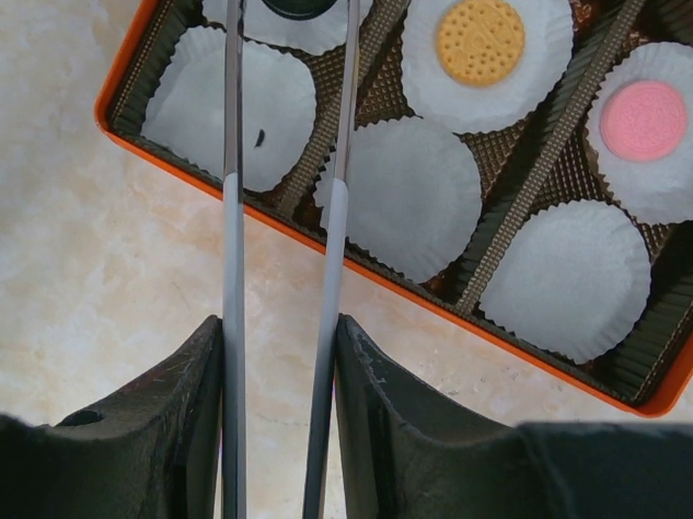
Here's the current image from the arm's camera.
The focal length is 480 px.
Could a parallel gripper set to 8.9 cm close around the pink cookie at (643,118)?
Yes.

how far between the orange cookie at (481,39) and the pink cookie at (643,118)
10.2 cm.

